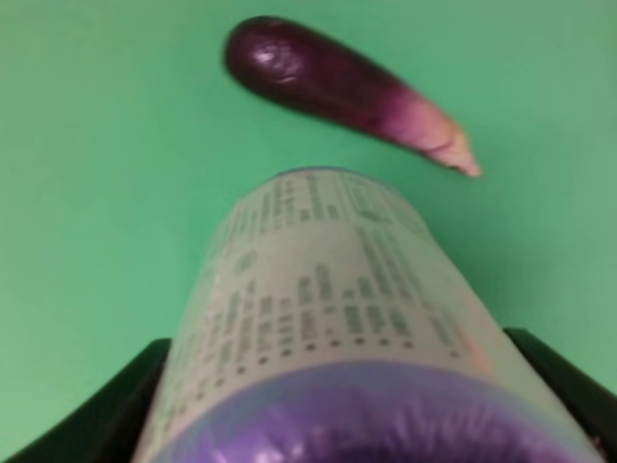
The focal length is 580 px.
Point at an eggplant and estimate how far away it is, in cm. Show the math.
Location: (337, 86)
Opposite edges: (345, 126), (371, 61)
Size in pixels = √((371 - 345)² + (126 - 61)²) = 70 px
Actual size ≈ 3.9 cm
Distance from the camera = focal length · actual size / size in pixels = 580 · 3.9 / 70 = 32.3 cm
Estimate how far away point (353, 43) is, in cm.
35.9
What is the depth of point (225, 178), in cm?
34.1
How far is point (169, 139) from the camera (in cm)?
33.3
